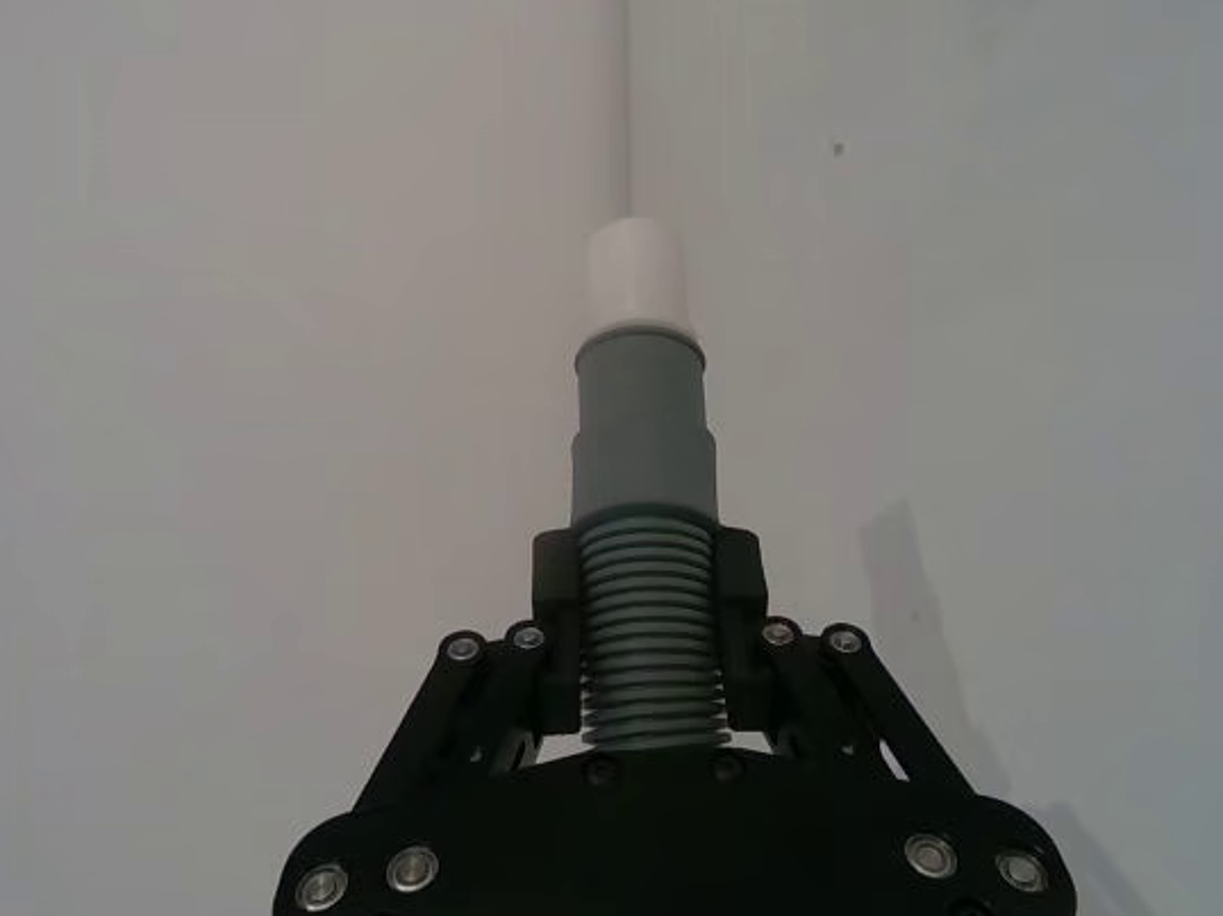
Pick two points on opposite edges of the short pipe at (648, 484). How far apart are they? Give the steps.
Real span: about 2.5 cm
Edge pixels: (574, 487), (715, 482)
Apparent span = sqrt((715 - 574)^2 + (487 - 482)^2) = 141 px
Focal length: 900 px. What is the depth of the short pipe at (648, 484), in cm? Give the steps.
Depth = focal length * real span / apparent span = 900 * 2.5 / 141 = 16.0 cm
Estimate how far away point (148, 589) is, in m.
0.377
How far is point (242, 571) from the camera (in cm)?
39.0
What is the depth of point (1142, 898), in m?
0.182
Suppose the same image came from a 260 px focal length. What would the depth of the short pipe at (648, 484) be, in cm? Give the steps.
Depth = focal length * real span / apparent span = 260 * 2.5 / 141 = 4.6 cm
